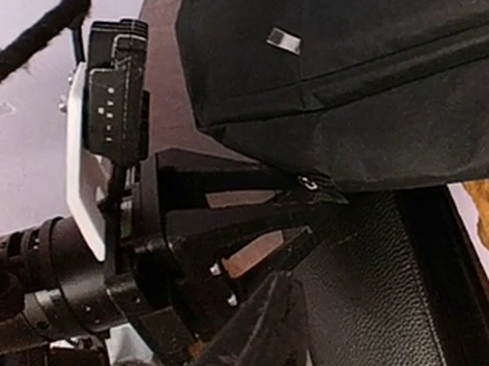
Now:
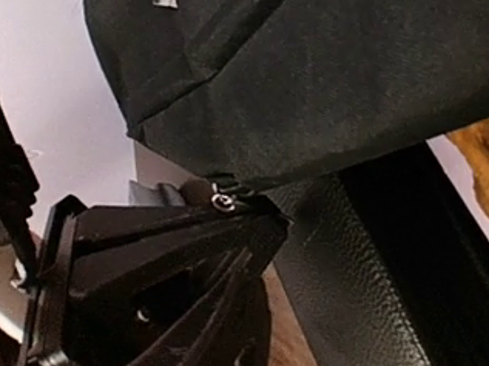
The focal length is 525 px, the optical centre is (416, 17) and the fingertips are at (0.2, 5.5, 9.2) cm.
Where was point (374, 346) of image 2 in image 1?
[386, 319]
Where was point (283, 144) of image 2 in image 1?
[389, 164]
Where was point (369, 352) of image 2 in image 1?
[380, 324]
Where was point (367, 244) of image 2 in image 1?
[406, 245]
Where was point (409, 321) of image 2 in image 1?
[426, 299]
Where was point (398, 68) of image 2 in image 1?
out of view
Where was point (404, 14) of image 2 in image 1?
out of view
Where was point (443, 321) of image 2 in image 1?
[441, 308]
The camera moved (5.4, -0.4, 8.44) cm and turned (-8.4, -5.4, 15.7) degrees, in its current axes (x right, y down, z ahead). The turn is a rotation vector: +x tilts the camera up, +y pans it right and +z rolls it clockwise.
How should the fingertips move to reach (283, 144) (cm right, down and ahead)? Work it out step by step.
In image 1: (389, 164)
Lens distortion: small
Without the rotation = (389, 164) rotated by (8.4, 5.4, -15.7) degrees = (467, 80)
Disparity in x = 467 - 283 = 184 px
Pixels from centre = 467 - 416 = 51 px
Depth = (focal length * move right - pixels from centre * move ahead) / disparity = (525 * 5.4 - 51 * 8.44) / 184 = (2835 - 430.44) / 184 = 2404.56 / 184 = 13.1 cm
Right of the camera: about -3.5 cm
Down from the camera: about 3.3 cm
Offset = (right, down, depth) - fingertips = (-3.5, 3.3, 13.1) - (0.2, 5.5, 9.2) = (-3.7, -2.2, 3.9) cm
Between the fingers? no
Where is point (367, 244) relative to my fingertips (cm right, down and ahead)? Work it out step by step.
In image 1: (406, 245)
Lens distortion: large, but it has little effect on this depth
Without the rotation = (406, 245) rotated by (8.4, 5.4, -15.7) degrees = (504, 149)
Disparity in x = 504 - 367 = 137 px
Pixels from centre = 504 - 416 = 88 px
Depth = (focal length * move right - pixels from centre * move ahead) / disparity = (525 * 5.4 - 88 * 8.44) / 137 = (2835 - 742.72) / 137 = 2092.28 / 137 = 15.3 cm
Right of the camera: about -1.5 cm
Down from the camera: about 7.1 cm
Offset = (right, down, depth) - fingertips = (-1.5, 7.1, 15.3) - (0.2, 5.5, 9.2) = (-1.7, 1.6, 6.1) cm
Between the fingers? no
